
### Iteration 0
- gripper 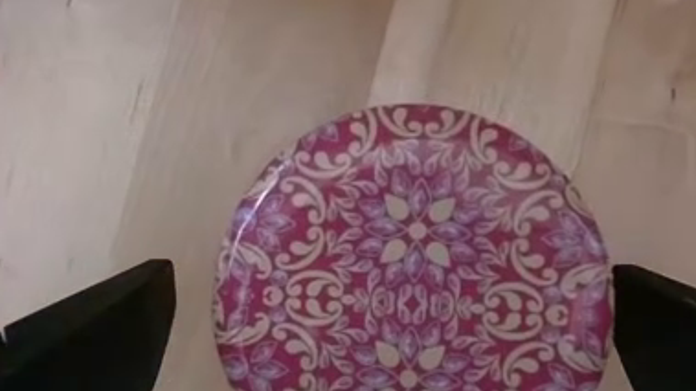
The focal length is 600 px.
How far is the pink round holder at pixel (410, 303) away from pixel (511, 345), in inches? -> about 0.6 inches

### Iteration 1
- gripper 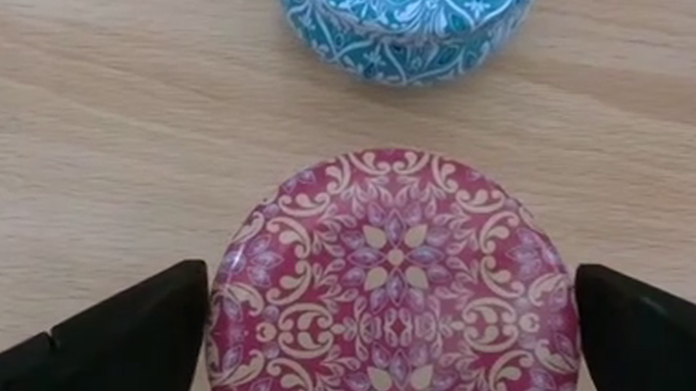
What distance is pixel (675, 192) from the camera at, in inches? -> about 5.9 inches
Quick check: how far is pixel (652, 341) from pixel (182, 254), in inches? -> about 3.8 inches
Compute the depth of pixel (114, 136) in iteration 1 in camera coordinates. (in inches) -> about 5.7 inches
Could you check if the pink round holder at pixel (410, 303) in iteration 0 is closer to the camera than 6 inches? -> yep
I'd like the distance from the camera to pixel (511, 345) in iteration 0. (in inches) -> about 3.5 inches
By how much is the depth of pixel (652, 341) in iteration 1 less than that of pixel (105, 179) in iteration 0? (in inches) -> 1.8 inches
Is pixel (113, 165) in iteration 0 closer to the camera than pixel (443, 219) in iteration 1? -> nope
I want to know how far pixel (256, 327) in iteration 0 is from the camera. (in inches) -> about 3.6 inches
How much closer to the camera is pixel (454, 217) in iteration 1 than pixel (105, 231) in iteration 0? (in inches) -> 1.1 inches
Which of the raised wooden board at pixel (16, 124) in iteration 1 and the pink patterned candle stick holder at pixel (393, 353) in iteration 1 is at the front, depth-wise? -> the pink patterned candle stick holder
